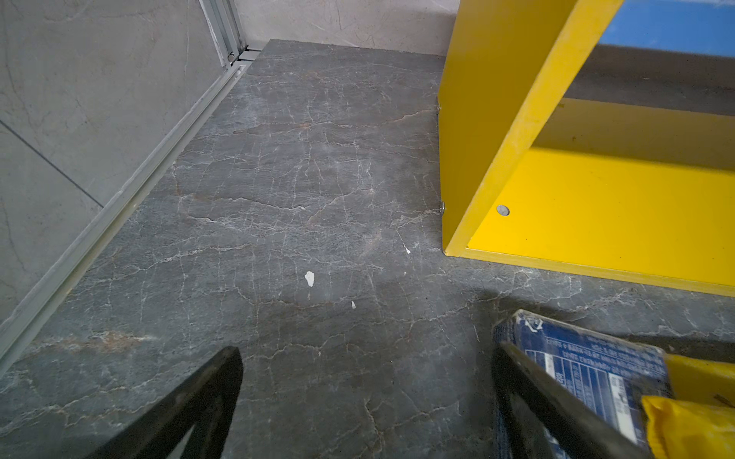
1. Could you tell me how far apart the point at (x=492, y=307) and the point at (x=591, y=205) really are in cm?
11.8
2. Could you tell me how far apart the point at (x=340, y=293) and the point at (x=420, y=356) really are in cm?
5.9
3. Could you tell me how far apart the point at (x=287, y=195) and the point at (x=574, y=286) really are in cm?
22.0
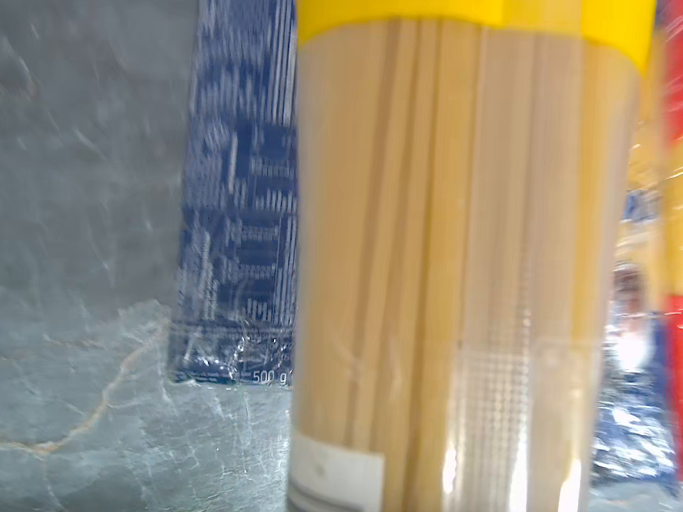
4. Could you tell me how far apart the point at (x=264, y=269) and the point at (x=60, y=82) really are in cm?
14.6
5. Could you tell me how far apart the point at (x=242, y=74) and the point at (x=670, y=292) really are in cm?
25.9
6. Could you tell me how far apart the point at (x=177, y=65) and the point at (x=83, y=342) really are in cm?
14.4
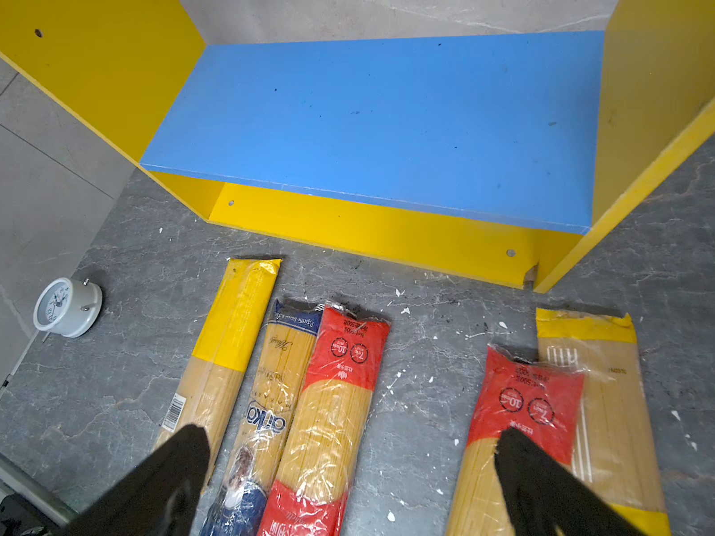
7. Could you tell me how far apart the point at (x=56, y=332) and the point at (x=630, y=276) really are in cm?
78.7
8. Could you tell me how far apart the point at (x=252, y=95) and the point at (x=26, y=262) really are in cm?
54.7
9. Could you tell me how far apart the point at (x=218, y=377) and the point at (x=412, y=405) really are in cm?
23.9
